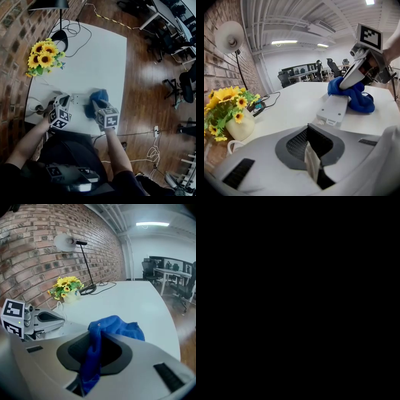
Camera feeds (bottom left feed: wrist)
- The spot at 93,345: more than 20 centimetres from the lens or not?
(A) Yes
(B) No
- B
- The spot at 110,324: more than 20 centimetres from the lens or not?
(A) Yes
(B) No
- B
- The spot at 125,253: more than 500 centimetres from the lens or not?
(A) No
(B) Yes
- A
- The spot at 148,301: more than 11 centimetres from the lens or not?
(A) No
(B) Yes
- B
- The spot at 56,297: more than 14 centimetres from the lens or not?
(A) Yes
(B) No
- A
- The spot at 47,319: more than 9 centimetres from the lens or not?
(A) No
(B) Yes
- B
